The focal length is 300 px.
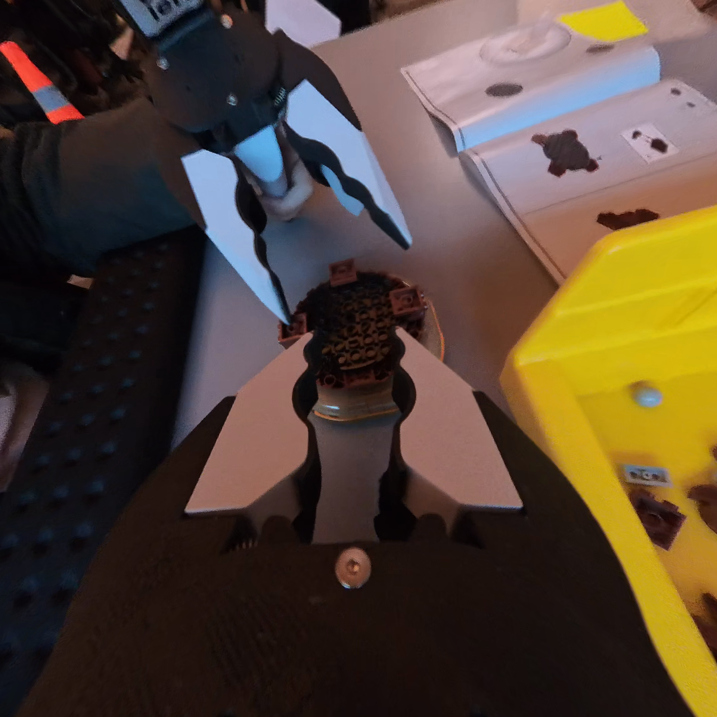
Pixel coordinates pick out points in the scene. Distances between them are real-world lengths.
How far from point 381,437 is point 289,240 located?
191mm

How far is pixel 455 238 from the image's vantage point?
0.226 metres

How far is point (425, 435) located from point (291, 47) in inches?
8.37

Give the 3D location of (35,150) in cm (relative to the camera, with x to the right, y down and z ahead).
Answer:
(-26.6, -17.2, 24.8)

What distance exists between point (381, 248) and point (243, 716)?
0.792ft

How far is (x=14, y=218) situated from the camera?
0.261 metres

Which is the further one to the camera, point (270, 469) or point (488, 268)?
point (488, 268)

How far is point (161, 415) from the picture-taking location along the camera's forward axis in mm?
194

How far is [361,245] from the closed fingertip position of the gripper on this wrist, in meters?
0.119

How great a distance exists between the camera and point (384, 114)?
12.77 inches

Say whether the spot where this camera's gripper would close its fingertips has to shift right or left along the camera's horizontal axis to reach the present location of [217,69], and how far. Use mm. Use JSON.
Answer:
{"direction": "left", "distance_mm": 73}

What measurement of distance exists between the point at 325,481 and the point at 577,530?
0.129m

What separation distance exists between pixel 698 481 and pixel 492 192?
215mm

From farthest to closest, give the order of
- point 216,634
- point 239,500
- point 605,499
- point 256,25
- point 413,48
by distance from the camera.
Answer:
point 413,48
point 256,25
point 605,499
point 239,500
point 216,634

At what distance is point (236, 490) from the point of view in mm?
66

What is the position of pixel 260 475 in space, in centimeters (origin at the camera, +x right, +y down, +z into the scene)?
(-2.3, 2.7, 6.9)

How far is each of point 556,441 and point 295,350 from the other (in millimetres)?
101

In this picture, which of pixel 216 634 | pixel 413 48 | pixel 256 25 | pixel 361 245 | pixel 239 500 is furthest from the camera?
pixel 413 48

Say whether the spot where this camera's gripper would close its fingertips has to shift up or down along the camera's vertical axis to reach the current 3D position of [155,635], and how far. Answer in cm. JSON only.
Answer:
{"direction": "down", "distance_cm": 5.3}

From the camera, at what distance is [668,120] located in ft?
0.753

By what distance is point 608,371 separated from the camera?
136 millimetres

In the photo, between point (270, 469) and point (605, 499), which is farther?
point (605, 499)

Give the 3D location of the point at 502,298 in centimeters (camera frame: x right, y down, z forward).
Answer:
(9.3, -3.9, 19.4)

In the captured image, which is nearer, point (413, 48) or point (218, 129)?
point (218, 129)

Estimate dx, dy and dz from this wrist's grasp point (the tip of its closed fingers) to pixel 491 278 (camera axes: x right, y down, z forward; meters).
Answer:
(0.091, -0.041, 0.050)

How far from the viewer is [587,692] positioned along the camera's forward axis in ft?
0.125

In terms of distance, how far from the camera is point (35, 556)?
15.8 cm
